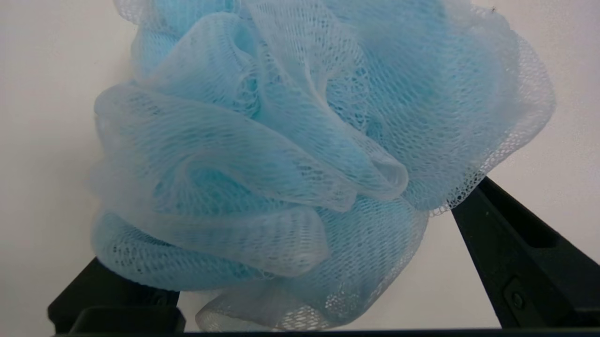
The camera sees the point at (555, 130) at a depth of 17.4 cm.
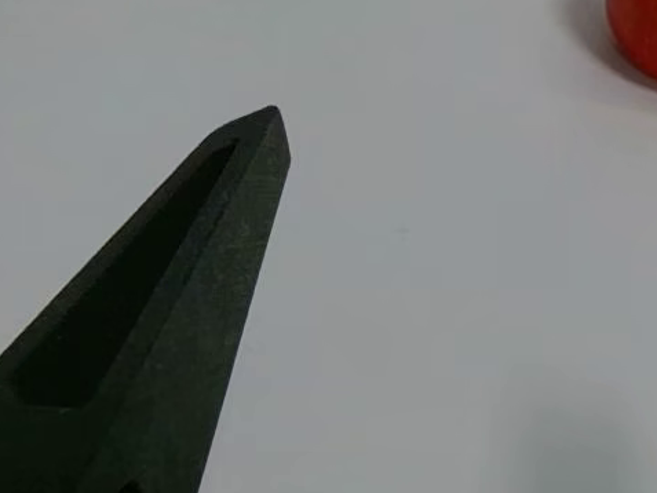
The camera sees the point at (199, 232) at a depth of 9.9 cm.
